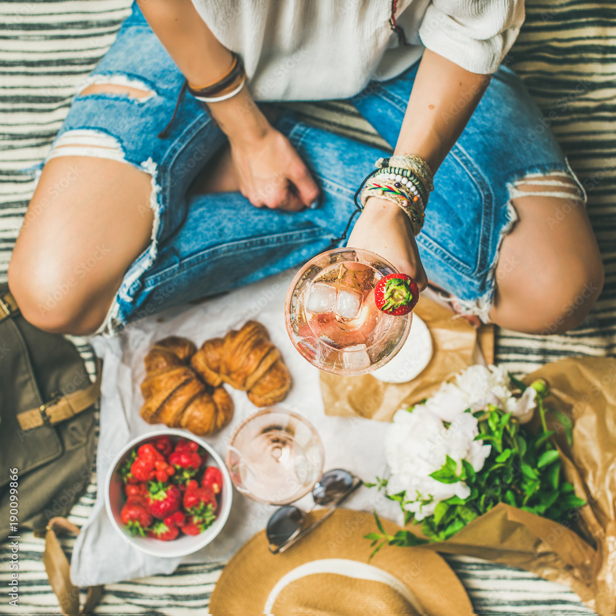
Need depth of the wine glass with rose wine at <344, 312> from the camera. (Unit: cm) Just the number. 53.4
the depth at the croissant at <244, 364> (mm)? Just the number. 847
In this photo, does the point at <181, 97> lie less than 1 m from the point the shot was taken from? yes
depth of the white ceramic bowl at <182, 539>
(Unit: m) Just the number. 0.832
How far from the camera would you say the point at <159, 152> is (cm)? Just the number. 73.7
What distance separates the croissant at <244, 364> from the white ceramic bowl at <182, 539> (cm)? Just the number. 23.5
